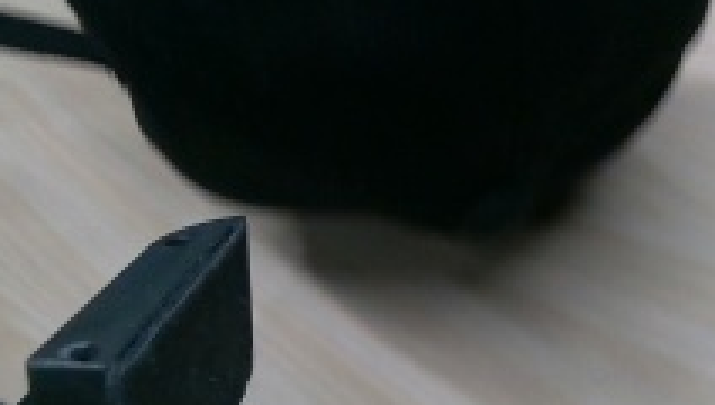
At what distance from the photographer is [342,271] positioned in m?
0.238

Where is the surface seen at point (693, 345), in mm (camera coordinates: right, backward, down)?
(88, -184, 38)

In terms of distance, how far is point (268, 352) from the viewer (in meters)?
0.219

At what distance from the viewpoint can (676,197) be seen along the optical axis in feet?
0.742

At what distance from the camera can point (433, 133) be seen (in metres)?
0.156

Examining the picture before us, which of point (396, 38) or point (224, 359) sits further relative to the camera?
point (396, 38)

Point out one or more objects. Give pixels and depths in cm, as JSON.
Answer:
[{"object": "cap", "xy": [399, 5], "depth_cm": 14.0}]

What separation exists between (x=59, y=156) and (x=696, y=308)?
269 millimetres

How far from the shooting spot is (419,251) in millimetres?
237

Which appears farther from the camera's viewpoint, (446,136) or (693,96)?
(693,96)

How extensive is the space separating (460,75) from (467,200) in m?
0.035

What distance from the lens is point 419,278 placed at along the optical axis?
227mm

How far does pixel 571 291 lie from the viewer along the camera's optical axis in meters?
0.208

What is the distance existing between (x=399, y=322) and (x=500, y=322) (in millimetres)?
30

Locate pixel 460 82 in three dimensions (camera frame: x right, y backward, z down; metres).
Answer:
(0.021, -0.148, -0.024)

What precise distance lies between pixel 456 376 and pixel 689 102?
5.63 inches

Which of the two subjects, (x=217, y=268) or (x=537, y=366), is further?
(x=537, y=366)

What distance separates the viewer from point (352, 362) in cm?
20.8
